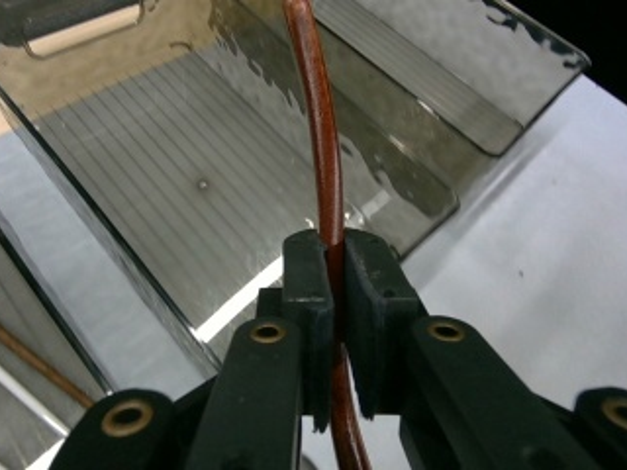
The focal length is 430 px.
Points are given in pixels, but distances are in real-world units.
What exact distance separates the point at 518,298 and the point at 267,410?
291mm

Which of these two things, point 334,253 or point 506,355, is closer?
point 334,253

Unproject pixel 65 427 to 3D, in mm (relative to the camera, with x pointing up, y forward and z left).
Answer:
(-96, 204, 123)

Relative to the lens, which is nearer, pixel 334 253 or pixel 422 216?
pixel 334 253

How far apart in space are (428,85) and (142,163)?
25.6cm

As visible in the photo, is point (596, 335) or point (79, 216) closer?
point (79, 216)

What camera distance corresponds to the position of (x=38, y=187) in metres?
0.26

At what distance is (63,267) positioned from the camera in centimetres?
24.4

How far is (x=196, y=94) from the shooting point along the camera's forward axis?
32.5 centimetres

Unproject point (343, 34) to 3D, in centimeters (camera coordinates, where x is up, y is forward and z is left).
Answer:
(18.8, 39.9, -2.8)

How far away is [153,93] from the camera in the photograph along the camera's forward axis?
317 millimetres

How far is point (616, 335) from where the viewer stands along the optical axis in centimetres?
30.6

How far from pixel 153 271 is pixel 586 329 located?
29.4 centimetres

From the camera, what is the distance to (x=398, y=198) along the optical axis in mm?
263

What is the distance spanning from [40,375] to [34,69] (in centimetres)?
19.9

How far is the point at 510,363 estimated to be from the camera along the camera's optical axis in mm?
278

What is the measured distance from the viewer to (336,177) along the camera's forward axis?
9.1 cm

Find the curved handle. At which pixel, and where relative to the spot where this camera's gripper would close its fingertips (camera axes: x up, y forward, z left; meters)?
(322, 126), offset (0.031, -0.024, 0.003)
